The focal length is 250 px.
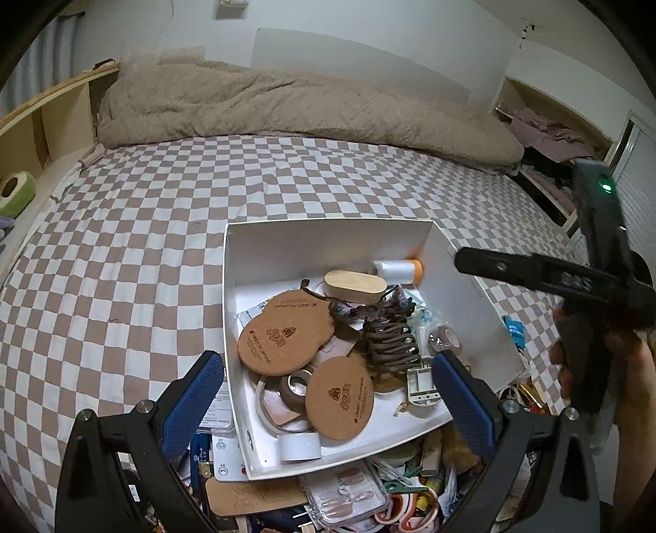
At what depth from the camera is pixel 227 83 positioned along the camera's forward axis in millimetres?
624

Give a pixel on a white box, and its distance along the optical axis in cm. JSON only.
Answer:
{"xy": [328, 246], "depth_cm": 36.0}

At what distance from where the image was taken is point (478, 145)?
0.930 meters

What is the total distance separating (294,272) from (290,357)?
0.151m

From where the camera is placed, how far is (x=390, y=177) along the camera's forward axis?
28.48 inches

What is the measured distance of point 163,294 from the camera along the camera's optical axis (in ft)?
1.090

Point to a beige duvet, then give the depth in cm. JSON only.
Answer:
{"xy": [287, 107], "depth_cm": 72.7}

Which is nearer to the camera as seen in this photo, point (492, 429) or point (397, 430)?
point (492, 429)

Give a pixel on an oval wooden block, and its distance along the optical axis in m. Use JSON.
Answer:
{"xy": [355, 287], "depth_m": 0.360}

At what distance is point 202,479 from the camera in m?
0.172

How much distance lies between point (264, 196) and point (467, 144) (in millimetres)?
997

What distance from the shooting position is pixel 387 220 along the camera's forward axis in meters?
0.355

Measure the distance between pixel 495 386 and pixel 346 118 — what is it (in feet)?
3.002

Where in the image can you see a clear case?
[348, 496]

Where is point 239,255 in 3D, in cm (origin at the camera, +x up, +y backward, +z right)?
(3.4, -33.2, -11.7)

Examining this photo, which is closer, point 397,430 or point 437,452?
point 437,452

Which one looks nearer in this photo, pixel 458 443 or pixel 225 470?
pixel 225 470

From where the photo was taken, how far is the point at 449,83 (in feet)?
3.096

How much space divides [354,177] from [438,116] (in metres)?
0.646

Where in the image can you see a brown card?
(254, 496)

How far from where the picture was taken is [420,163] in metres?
0.868

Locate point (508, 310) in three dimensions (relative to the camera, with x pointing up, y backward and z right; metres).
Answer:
(-0.068, -0.464, 0.421)
